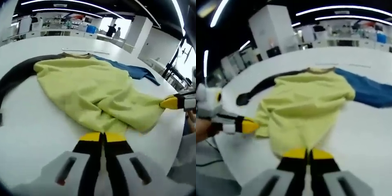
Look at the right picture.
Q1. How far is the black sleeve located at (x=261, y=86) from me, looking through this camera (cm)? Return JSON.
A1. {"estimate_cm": 40.7}

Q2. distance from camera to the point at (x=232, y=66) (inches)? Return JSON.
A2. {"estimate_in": 184.1}

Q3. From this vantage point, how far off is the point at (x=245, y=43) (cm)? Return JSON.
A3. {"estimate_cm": 456.0}

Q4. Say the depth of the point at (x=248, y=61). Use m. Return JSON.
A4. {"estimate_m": 5.471}

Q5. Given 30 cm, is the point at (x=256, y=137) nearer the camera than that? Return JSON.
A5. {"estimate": true}

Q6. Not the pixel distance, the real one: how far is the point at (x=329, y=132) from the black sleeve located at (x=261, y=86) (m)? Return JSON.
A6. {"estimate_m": 0.353}

